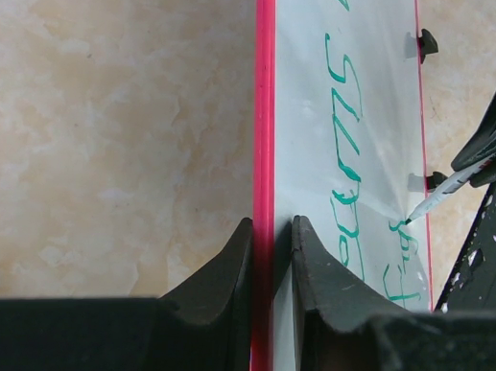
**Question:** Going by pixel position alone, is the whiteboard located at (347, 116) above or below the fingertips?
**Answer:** above

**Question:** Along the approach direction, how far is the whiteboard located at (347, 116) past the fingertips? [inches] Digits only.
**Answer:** 3

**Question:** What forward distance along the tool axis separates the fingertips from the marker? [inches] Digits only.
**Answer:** 4

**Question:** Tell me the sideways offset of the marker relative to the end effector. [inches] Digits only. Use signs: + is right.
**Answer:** 5

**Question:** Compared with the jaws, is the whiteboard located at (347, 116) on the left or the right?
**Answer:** right

